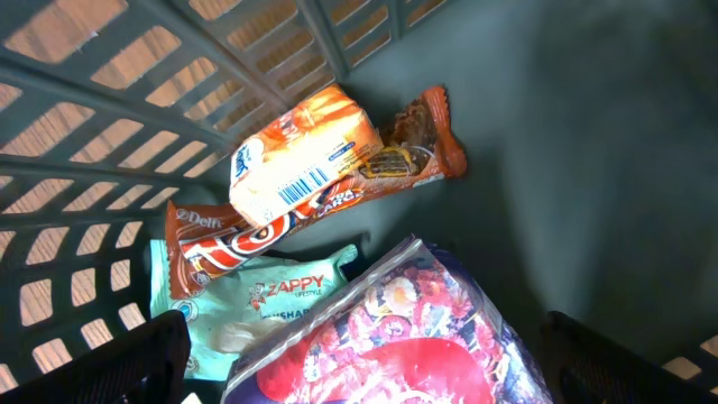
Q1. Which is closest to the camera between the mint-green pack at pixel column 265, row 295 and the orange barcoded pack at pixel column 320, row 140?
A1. the orange barcoded pack

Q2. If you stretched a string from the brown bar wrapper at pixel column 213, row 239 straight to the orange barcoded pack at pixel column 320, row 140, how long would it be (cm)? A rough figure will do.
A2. 7 centimetres

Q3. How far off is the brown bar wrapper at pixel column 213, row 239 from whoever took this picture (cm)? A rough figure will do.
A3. 18 centimetres

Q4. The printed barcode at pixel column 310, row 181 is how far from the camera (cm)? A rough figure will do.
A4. 17 centimetres

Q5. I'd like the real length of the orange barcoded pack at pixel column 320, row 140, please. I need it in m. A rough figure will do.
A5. 0.08 metres

